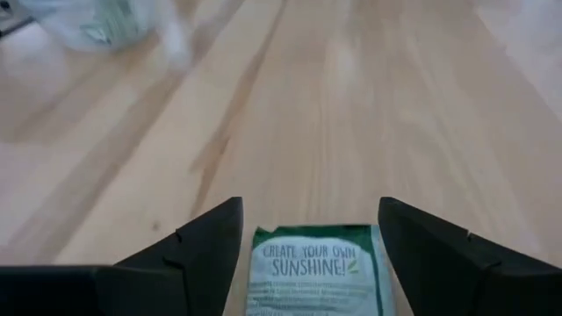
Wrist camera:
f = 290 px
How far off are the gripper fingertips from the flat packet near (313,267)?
Straight-line range from the fingertips to the flat packet near (313,267): 2.3 centimeters.
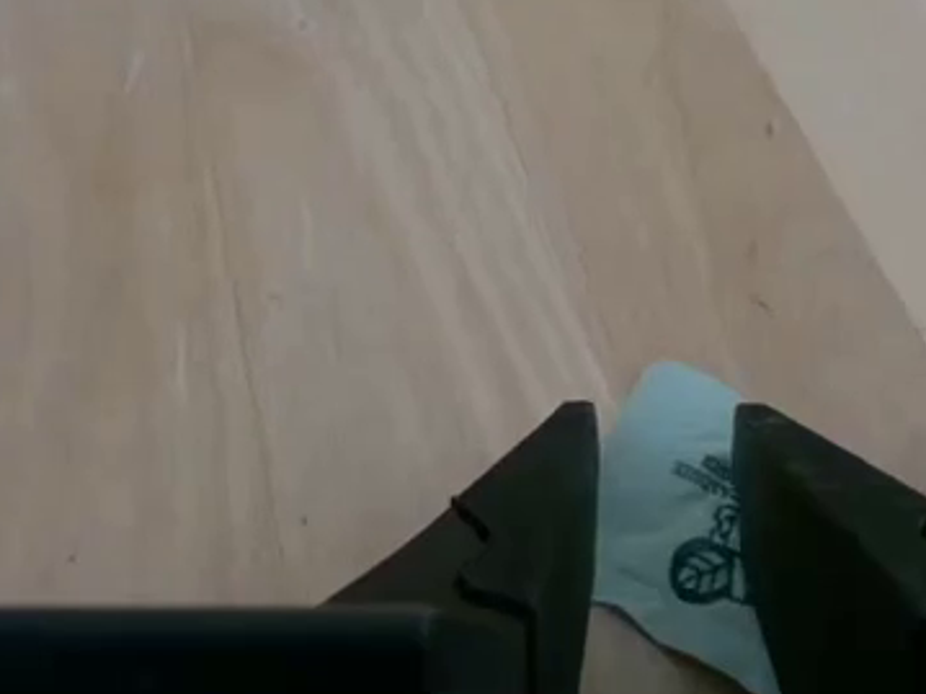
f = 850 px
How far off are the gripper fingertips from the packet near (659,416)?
Straight-line range from the fingertips to the packet near (659,416): 0.6 centimeters.
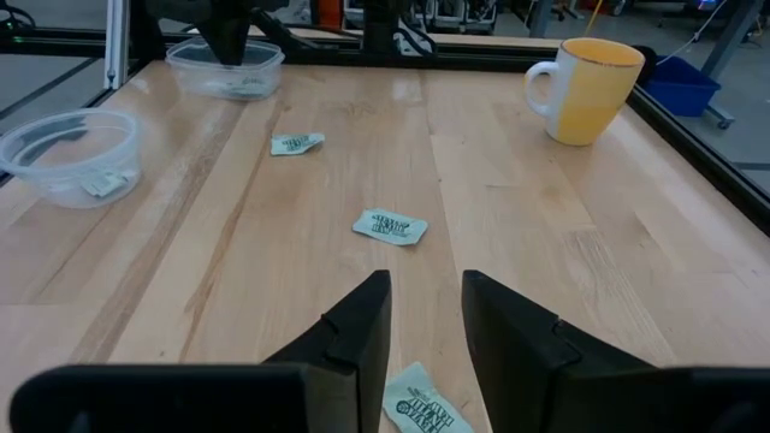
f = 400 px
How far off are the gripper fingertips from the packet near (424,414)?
Straight-line range from the fingertips to the packet near (424,414): 14.7 centimeters.
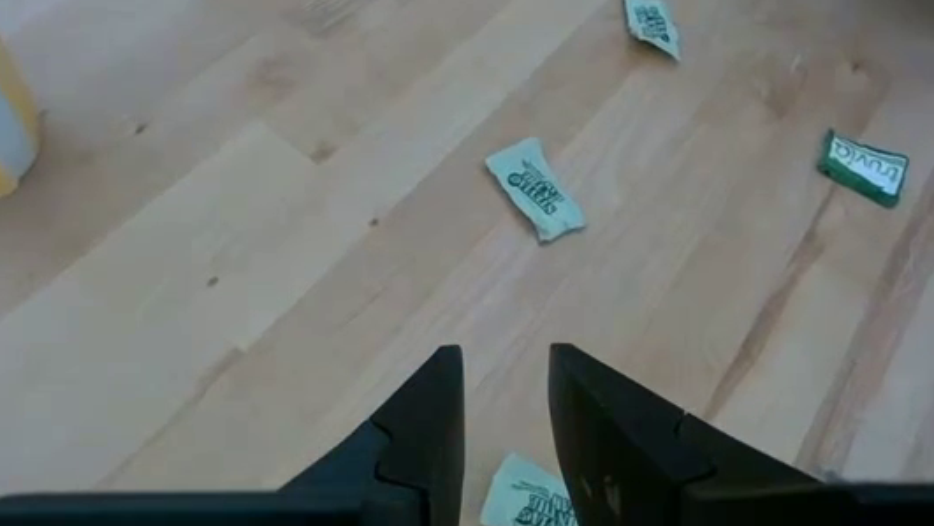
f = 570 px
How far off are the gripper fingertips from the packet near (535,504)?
Straight-line range from the fingertips to the packet near (535,504): 17.0 centimeters.
